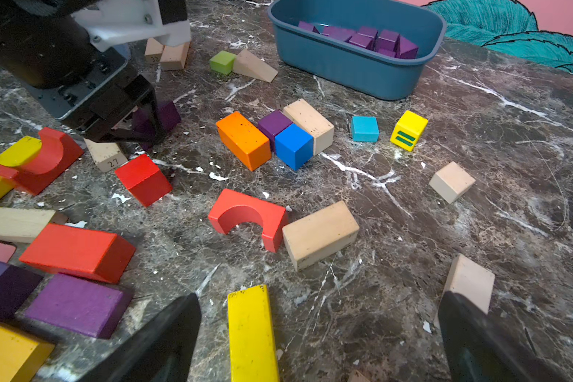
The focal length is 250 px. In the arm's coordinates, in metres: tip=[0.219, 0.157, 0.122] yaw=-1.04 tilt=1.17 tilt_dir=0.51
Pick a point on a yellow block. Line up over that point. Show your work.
Yellow block: pixel (253, 358)
Spot straight below the gripper: (307, 349)
Error right in the image ≈ -0.036 m
Error up in the image ≈ -0.007 m
Image right, in the arm's axes = (cos(yaw), sin(yaw)) = (cos(-1.04), sin(-1.04)) = (0.506, -0.862)
Image up, in the arm's axes = (-sin(yaw), cos(yaw)) = (0.862, 0.506)
Move = error right × image right + error up × image up = -0.036 × (0.506, -0.862) + (-0.007) × (0.862, 0.506) = (-0.024, 0.027) m
Goal = tip + move = (0.219, 0.157) + (-0.024, 0.027) = (0.195, 0.184) m
Distance to move = √((-0.024)² + 0.027²) = 0.036 m
Lined up before the move (within 0.02 m)? 0.036 ≥ 0.02, so no
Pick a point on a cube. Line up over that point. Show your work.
Cube: pixel (293, 141)
Spot straight below the gripper: (307, 349)
Error right in the image ≈ -0.022 m
Error up in the image ≈ 0.167 m
Image right, in the arm's axes = (cos(yaw), sin(yaw)) = (cos(-1.04), sin(-1.04)) = (0.506, -0.862)
Image up, in the arm's axes = (-sin(yaw), cos(yaw)) = (0.862, 0.506)
Move = error right × image right + error up × image up = -0.022 × (0.506, -0.862) + 0.167 × (0.862, 0.506) = (0.133, 0.103) m
Goal = tip + move = (0.219, 0.157) + (0.133, 0.103) = (0.352, 0.260) m
Distance to move = √(0.133² + 0.103²) = 0.168 m
Lined up before the move (within 0.02 m)? 0.168 ≥ 0.02, so no
